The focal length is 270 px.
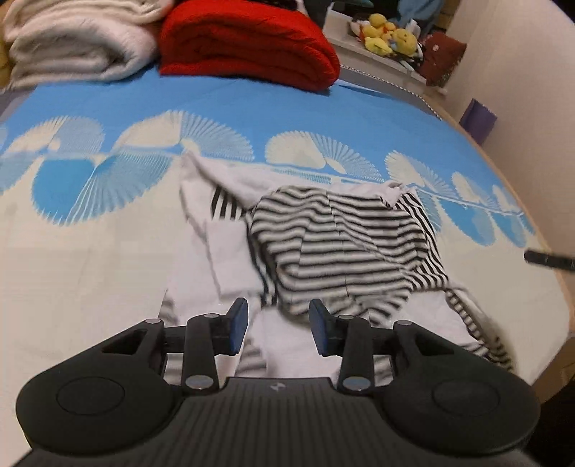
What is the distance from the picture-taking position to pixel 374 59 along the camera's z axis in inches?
43.72

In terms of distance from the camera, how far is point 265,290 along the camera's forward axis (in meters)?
0.31

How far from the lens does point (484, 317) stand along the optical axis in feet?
1.12

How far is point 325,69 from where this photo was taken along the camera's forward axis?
0.70 metres

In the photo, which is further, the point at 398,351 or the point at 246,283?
the point at 246,283

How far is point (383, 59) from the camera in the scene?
1.12m

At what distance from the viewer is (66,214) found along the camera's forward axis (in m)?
0.29

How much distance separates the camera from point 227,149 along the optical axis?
18.16 inches

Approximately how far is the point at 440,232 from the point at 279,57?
636 millimetres

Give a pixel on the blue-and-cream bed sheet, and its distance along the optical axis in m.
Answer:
[90, 259], 0.268 m

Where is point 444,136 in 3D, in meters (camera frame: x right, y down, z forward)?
(0.719, -0.459, 0.957)

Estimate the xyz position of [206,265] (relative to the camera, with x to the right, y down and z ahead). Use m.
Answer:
(-0.089, 0.030, 0.313)

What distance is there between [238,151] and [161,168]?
14.5 cm

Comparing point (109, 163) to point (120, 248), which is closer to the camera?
point (120, 248)

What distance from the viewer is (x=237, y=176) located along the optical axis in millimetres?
387

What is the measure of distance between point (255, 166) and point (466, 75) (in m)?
1.58

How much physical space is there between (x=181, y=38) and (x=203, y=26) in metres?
0.07

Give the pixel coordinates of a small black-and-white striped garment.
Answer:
(344,247)

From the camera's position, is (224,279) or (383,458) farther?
(224,279)
